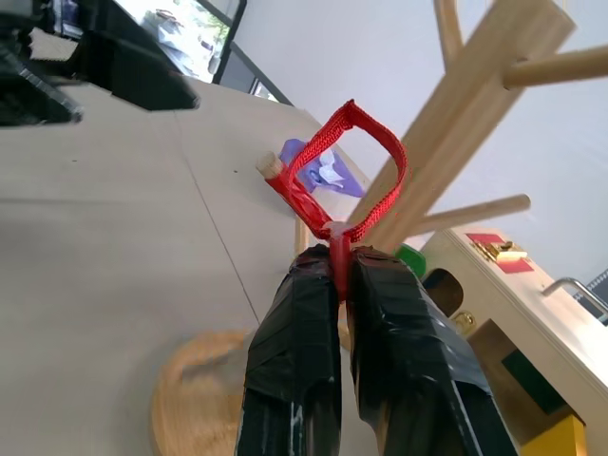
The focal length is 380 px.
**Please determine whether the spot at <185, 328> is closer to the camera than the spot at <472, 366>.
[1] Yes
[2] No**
[2]

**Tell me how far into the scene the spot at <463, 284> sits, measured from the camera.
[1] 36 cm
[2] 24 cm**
[1]

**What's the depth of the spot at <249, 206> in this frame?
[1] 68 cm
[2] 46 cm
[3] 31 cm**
[2]

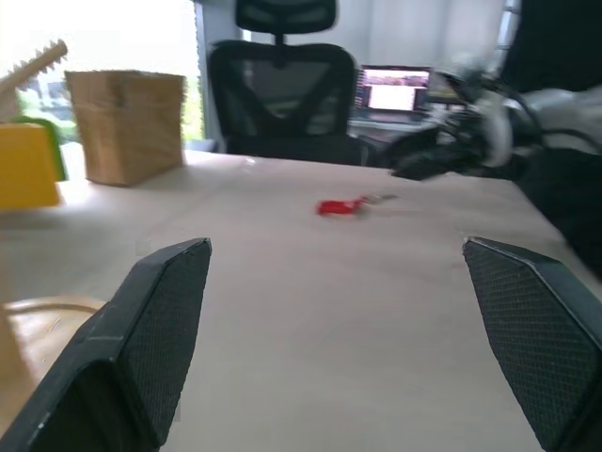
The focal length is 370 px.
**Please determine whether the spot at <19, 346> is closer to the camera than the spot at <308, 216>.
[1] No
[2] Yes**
[2]

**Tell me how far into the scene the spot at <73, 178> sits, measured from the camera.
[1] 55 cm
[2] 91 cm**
[1]

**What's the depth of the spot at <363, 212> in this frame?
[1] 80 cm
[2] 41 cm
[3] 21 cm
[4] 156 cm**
[2]

